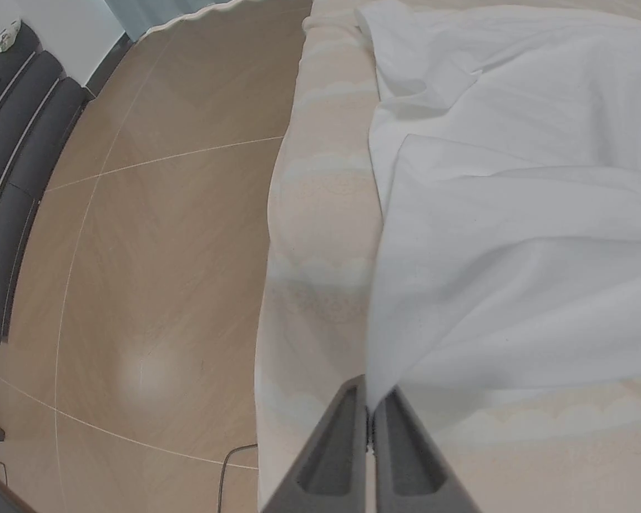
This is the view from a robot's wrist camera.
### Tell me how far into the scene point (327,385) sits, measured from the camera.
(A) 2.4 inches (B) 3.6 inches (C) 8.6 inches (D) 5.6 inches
(D)

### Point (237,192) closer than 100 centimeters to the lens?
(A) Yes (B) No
(A)

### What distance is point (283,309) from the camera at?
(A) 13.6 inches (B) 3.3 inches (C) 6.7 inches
(C)

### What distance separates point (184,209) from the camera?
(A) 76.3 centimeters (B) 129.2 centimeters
(A)

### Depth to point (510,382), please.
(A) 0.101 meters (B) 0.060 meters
(A)

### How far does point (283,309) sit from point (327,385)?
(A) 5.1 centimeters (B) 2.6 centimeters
(A)

